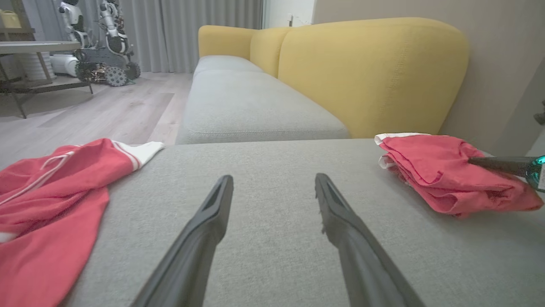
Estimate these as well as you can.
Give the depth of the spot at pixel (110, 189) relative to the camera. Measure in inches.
10.8 inches
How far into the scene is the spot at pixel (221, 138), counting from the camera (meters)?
0.579 meters
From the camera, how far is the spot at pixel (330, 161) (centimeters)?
38.0 centimeters
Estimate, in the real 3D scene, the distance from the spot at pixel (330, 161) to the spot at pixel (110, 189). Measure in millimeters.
341 millimeters
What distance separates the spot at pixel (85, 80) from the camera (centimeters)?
222.9 centimeters
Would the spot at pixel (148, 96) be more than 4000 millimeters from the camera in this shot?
no
